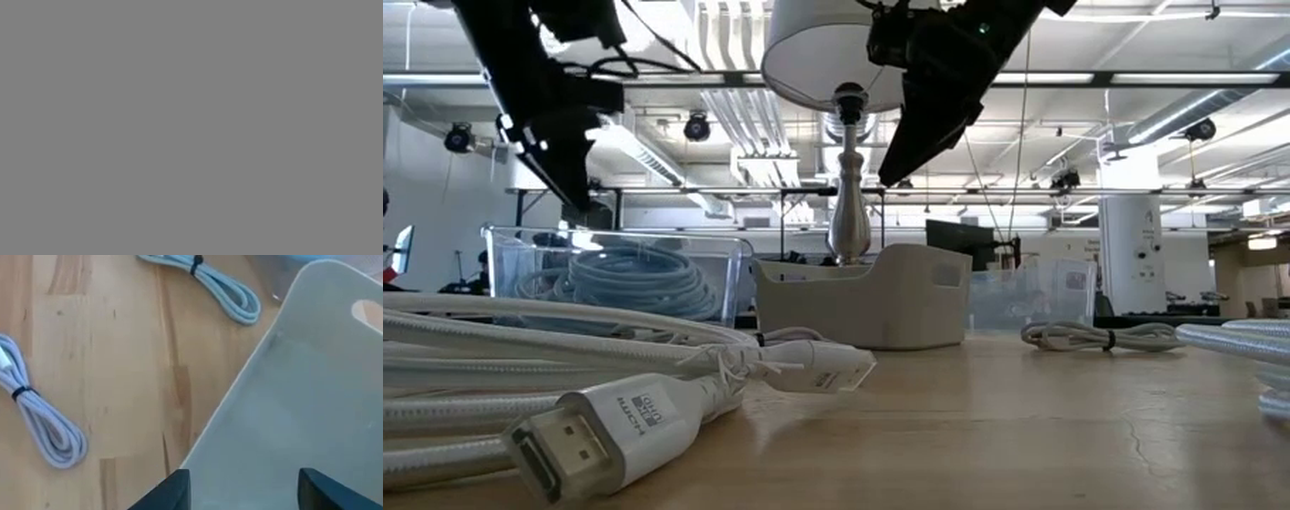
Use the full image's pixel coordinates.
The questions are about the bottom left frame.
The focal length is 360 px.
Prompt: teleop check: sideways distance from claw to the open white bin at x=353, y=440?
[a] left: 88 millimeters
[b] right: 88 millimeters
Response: b

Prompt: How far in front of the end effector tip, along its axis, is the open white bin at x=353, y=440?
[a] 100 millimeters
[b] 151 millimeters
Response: b

